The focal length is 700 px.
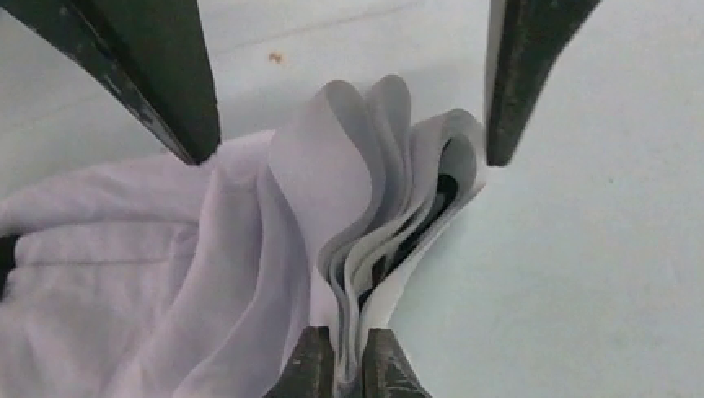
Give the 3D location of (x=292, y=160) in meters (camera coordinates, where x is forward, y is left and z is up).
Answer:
(0.169, 0.014, 0.009)

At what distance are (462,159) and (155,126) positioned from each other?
0.067m

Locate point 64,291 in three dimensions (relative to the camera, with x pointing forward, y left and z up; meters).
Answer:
(0.209, 0.086, -0.028)

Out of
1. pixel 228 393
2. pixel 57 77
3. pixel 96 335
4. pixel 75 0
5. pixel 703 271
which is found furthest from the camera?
pixel 57 77

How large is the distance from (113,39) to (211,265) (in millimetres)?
84

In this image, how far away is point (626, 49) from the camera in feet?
0.547

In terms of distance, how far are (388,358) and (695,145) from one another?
84 millimetres

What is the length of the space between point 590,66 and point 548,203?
0.035 metres

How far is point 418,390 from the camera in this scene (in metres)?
0.106

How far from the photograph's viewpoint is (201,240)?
187 mm

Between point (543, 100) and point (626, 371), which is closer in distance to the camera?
point (626, 371)

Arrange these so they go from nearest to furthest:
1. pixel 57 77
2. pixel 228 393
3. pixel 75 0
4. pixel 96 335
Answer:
pixel 75 0 < pixel 228 393 < pixel 96 335 < pixel 57 77

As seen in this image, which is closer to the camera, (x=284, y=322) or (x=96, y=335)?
(x=284, y=322)

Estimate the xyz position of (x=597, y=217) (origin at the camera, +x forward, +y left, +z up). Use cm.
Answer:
(15.6, -5.5, -0.4)

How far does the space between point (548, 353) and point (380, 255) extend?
4.3 centimetres

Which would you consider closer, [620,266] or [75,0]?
[75,0]

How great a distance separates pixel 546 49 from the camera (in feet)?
0.349

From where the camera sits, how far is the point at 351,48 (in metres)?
0.210

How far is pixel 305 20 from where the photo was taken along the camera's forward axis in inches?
8.78

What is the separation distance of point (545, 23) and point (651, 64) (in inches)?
2.95

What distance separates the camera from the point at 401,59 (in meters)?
0.199

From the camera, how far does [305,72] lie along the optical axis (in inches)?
8.49

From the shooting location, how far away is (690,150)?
0.497ft
